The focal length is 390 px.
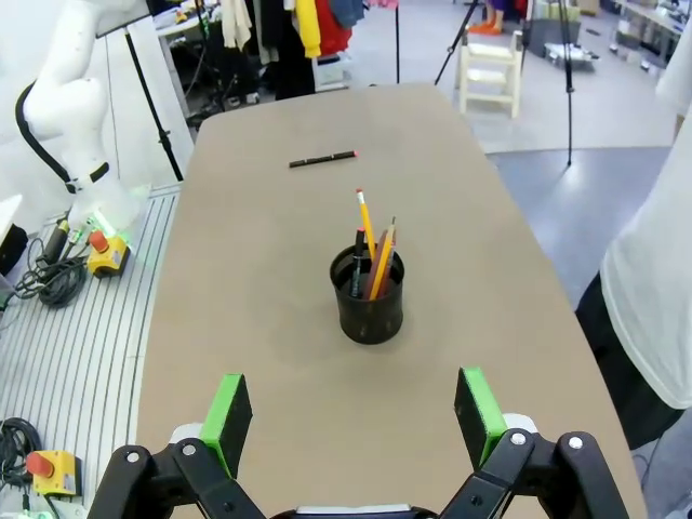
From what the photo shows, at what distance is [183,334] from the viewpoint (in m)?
0.519

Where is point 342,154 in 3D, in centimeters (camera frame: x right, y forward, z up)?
(-0.8, 73.5, 22.2)

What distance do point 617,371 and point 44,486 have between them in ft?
3.344

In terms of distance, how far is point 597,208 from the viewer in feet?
6.204

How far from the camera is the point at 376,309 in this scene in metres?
0.426

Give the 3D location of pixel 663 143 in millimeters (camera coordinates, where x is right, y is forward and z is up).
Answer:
(2534, 2289, 1012)

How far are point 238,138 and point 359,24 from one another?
13.965ft

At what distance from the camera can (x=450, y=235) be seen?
58.7cm

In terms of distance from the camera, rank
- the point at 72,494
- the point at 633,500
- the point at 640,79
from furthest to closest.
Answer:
the point at 640,79 → the point at 72,494 → the point at 633,500

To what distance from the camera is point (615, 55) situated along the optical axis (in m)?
3.527

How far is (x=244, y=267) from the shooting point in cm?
58.7

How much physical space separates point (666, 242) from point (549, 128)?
2404 millimetres

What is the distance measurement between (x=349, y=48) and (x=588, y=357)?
3923 mm

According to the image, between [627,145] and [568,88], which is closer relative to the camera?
[568,88]

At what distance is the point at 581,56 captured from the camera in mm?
2958

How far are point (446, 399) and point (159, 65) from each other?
7.213 ft

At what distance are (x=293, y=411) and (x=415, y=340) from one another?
173 millimetres

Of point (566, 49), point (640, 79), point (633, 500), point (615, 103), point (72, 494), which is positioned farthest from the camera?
point (640, 79)

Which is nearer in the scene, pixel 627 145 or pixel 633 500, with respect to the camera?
pixel 633 500

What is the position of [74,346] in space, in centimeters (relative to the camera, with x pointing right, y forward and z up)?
(-57.5, 68.1, -16.2)

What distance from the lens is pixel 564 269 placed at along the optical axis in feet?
5.425

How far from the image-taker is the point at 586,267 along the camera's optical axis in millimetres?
1644
